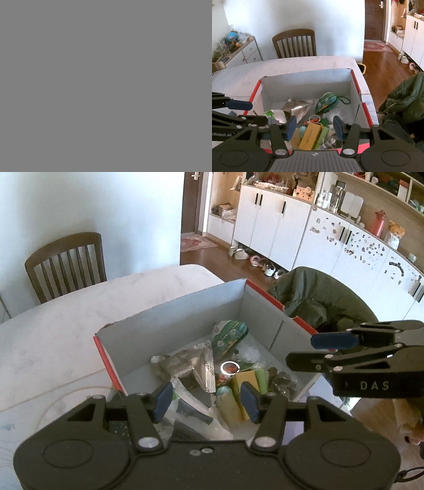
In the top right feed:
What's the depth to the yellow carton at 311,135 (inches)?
I'd estimate 9.6 in.
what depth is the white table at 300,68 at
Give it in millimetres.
Roughly 537 mm from the viewpoint.
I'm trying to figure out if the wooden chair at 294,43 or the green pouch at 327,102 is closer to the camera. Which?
The green pouch is closer to the camera.
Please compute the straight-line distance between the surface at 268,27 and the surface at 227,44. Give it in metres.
My estimate is 0.553 m.
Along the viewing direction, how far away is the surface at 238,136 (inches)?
Maybe 2.4 in.
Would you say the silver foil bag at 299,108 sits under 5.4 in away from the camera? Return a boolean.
False
